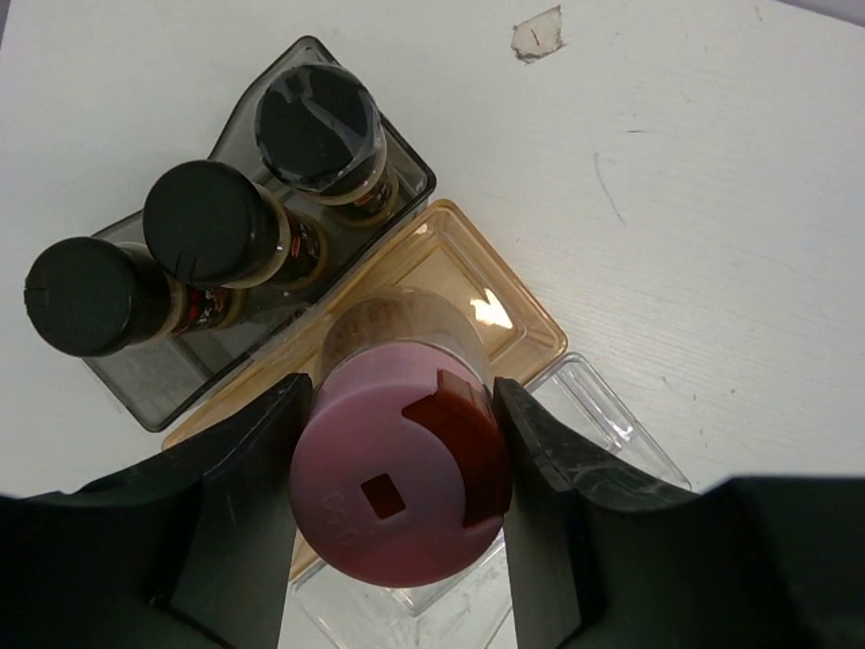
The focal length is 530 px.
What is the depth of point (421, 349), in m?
0.122
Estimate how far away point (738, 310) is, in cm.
27.6
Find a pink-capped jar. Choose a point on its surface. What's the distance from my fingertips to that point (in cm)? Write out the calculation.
Where the fingertips would meet: pixel (403, 389), depth ≈ 14.9 cm
Pink-capped jar: pixel (400, 498), depth ≈ 10.8 cm
Ahead = object depth − fingertip depth = 10.8 − 14.9 = -4.1 cm
Right of the fingertips ≈ 0.1 cm
Down from the fingertips ≈ 1.7 cm
Straight-line distance = √(ahead² + right² + down²) = √((-4.1)² + 0.1² + 1.7²) = 4.4 cm
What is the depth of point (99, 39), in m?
0.274
